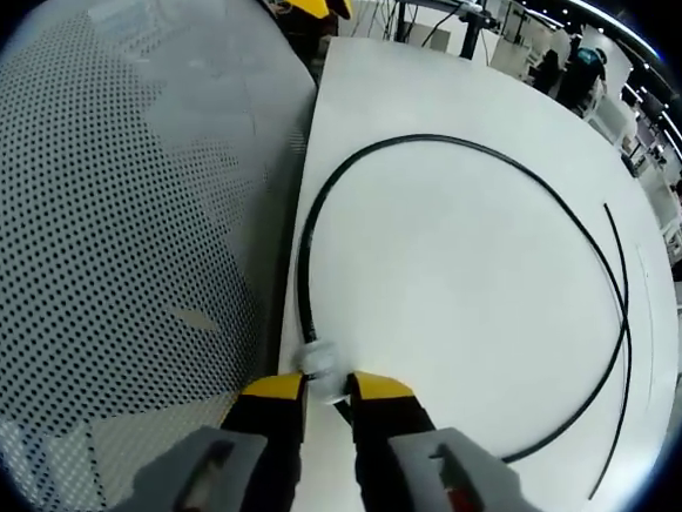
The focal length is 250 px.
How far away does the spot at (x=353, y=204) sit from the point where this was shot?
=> 0.169 m
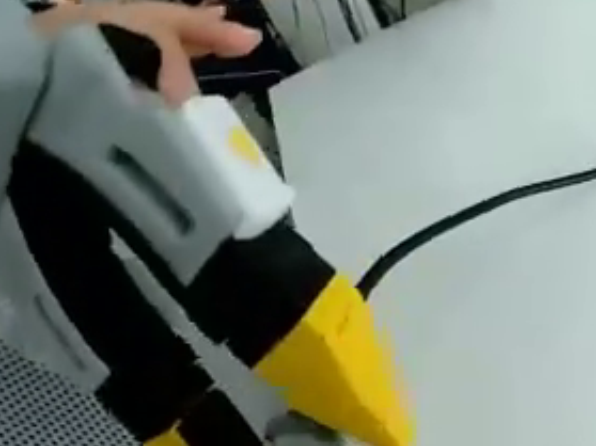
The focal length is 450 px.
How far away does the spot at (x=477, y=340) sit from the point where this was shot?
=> 0.220 m
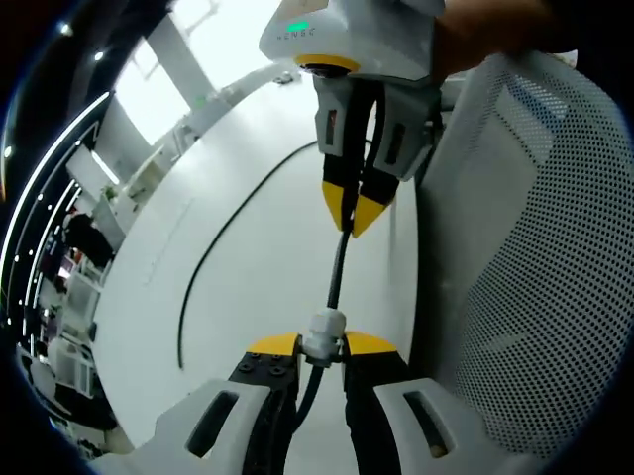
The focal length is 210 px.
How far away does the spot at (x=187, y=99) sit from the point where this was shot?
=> 1.970 m
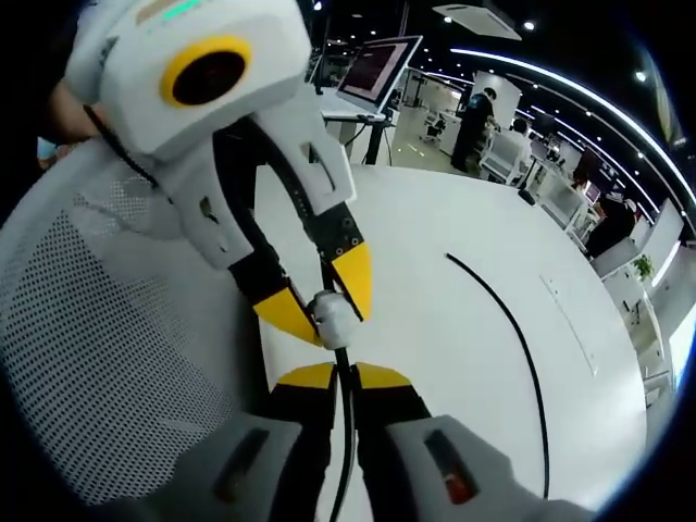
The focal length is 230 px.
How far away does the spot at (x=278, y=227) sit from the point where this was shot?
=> 0.345 m
